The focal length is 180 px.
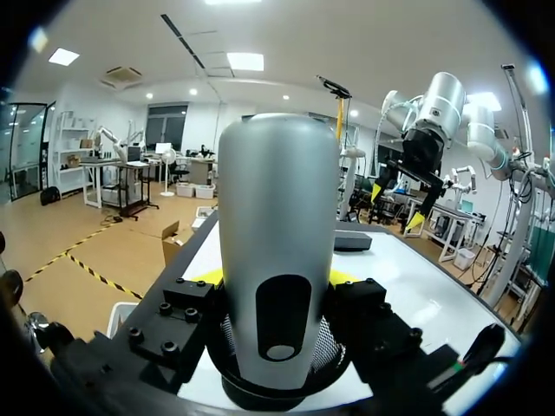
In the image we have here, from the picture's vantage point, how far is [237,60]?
2.29 metres

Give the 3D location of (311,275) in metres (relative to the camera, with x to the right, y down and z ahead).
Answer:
(0.015, 0.033, 0.077)

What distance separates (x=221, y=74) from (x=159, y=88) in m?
1.89

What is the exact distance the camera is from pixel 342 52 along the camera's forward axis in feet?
5.87

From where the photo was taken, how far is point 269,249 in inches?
2.81

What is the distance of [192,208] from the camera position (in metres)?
2.81

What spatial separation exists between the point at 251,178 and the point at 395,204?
293.1 cm

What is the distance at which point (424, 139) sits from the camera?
209mm

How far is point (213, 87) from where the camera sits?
3.54 metres

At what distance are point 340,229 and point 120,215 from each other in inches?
108.64

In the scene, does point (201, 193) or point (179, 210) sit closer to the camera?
point (179, 210)

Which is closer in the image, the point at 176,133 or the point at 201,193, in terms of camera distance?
the point at 201,193

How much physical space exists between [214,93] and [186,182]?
2385 millimetres

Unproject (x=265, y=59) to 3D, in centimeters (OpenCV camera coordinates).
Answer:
(-19.0, -232.7, 232.5)

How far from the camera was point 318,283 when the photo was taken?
80 millimetres

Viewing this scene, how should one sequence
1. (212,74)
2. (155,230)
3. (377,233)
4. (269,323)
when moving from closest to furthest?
(269,323) → (377,233) → (155,230) → (212,74)

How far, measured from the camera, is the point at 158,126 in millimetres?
4645

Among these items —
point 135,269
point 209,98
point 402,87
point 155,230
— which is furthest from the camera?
point 209,98

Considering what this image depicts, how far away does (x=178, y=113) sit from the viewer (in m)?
4.64

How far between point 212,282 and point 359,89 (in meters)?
3.93

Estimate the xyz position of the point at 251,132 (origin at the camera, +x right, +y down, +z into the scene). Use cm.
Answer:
(-1.0, -2.8, 6.8)

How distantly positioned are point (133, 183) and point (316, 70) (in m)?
3.58

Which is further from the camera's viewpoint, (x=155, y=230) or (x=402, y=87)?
(x=402, y=87)
